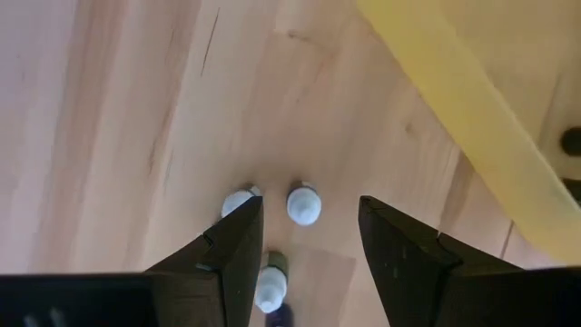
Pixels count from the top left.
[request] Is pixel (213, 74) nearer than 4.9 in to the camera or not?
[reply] No
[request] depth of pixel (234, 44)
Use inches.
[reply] 7.0 in
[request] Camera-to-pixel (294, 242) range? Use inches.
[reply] 7.3 in
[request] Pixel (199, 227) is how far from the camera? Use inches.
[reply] 7.3 in
